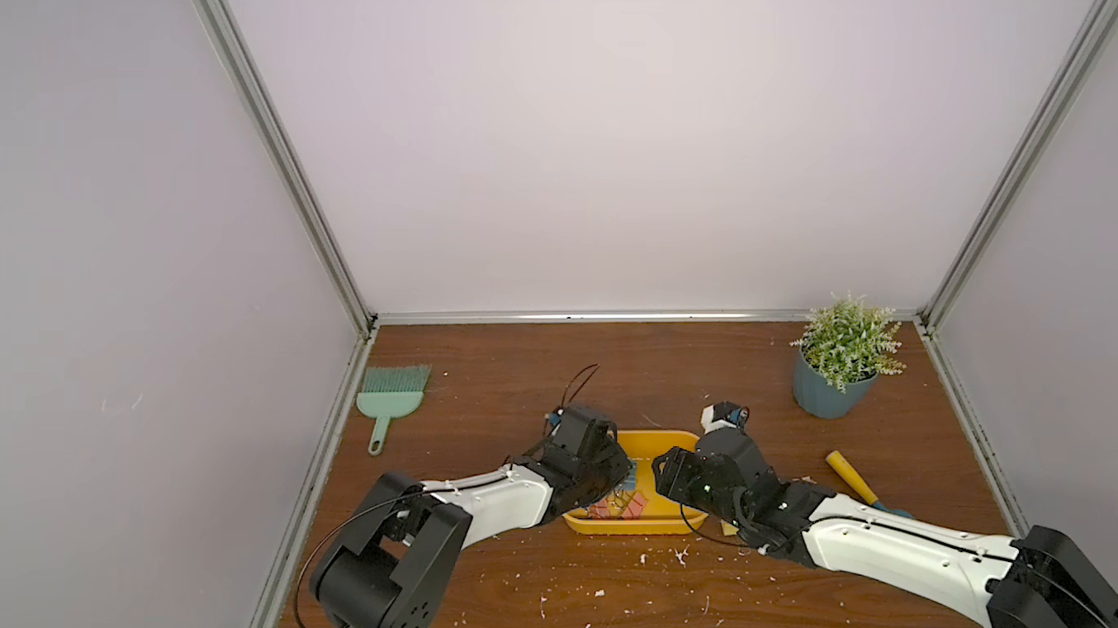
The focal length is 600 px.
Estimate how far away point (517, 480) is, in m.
0.662
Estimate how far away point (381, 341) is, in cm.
122.7
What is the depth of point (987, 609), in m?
0.440
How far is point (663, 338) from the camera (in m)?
1.214
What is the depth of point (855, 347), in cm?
95.0
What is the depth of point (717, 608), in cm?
86.0
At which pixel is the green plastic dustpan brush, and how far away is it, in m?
(388, 392), 1.122 m
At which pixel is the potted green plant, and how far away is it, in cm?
(845, 346), 95.7 cm
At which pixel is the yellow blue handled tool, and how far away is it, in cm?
(836, 460), 99.7 cm
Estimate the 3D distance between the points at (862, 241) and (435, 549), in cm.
96.1
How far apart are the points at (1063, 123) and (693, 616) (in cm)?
93.3
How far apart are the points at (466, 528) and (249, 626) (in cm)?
63.1
